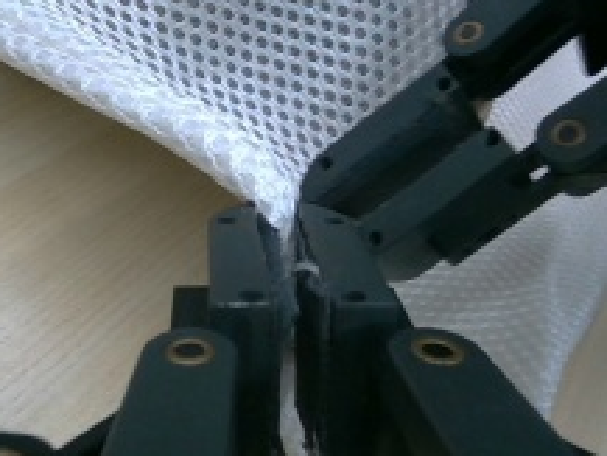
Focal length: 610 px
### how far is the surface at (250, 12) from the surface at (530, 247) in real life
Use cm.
About 12.4 cm, straight-line.

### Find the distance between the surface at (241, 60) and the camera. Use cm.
Maybe 16.4 cm.

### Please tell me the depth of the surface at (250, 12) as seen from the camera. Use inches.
The surface at (250, 12) sits about 6.3 in away.

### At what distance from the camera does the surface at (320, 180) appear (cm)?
The surface at (320, 180) sits about 11.1 cm away.

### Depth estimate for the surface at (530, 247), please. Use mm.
That's 217 mm.

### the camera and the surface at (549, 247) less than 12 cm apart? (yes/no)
no

